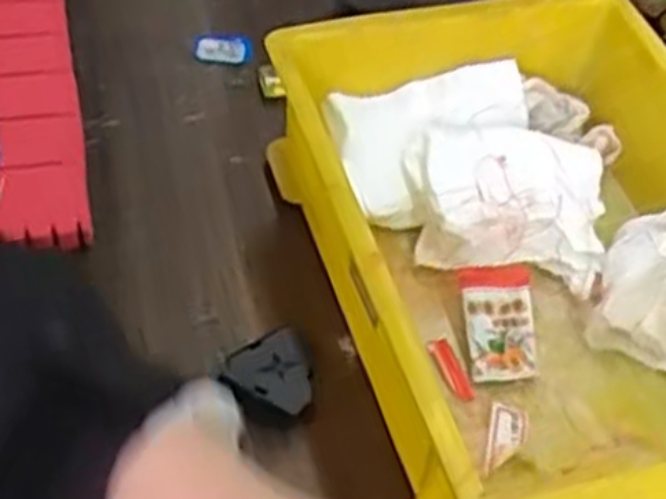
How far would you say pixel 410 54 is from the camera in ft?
1.593

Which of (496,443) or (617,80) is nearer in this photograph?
(496,443)

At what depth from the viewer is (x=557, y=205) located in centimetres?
44.5

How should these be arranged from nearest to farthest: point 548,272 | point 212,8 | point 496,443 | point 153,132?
point 496,443 < point 548,272 < point 153,132 < point 212,8

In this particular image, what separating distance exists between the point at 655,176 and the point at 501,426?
14.1cm

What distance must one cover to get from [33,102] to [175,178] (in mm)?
78

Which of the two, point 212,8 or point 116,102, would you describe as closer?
point 116,102

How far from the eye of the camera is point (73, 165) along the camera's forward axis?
49.0 cm

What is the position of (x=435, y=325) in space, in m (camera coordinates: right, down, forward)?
(0.043, 0.032, 0.454)

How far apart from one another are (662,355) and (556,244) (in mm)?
62

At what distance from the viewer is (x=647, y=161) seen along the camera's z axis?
0.483 meters

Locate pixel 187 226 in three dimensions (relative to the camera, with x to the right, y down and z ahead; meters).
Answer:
(-0.067, -0.011, 0.487)

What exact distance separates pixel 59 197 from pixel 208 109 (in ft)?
0.331

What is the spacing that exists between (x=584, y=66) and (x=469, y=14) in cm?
6.8

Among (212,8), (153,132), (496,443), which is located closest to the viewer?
(496,443)

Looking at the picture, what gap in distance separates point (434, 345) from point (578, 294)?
0.220 ft

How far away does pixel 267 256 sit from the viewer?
48.5cm

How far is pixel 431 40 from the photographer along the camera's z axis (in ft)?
1.600

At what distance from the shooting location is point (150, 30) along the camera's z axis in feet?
1.880

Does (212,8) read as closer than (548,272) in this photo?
No

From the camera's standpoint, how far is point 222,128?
0.529 metres

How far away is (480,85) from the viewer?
0.498 m

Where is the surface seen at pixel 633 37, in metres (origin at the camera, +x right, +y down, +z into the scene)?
(0.140, -0.099, 0.489)
